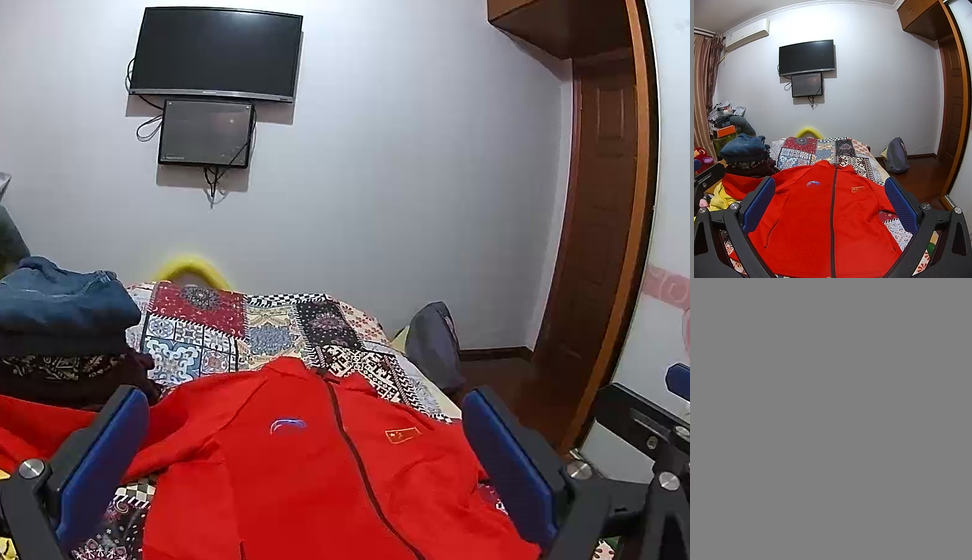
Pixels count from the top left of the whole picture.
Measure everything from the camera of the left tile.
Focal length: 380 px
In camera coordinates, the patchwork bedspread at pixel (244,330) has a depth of 0.89 meters.
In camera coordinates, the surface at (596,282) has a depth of 1.75 meters.
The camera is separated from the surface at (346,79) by 1.53 meters.
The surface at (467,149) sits 1.80 meters from the camera.
